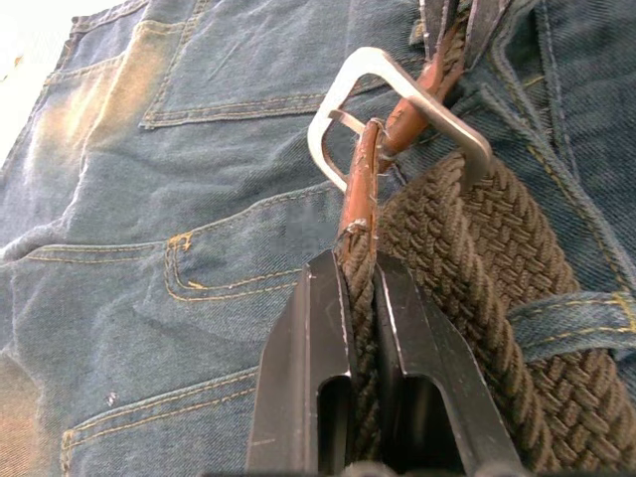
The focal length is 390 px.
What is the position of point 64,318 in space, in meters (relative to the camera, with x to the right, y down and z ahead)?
(-0.142, 0.046, 0.218)

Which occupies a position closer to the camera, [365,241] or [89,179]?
[365,241]

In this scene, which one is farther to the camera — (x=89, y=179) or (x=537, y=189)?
(x=89, y=179)

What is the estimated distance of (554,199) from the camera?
0.372 ft

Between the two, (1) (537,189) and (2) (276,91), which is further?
(2) (276,91)

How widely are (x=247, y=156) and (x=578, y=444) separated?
172 mm

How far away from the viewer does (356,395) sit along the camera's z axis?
0.06 meters

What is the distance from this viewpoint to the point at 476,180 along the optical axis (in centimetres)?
10.3

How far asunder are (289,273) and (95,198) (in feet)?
0.52

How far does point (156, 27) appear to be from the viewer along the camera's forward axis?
0.31 metres

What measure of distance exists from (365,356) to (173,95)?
0.24m

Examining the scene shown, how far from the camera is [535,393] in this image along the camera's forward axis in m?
0.07

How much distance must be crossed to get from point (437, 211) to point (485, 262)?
0.02 meters

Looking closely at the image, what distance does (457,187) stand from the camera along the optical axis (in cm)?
9.8

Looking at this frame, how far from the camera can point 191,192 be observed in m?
0.21

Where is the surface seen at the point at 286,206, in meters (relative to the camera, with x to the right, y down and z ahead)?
(-0.013, -0.013, 0.170)

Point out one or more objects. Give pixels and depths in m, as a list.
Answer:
- braided belt (477,297): 0.084 m
- buckle (401,90): 0.096 m

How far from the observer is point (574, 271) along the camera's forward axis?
0.10 meters
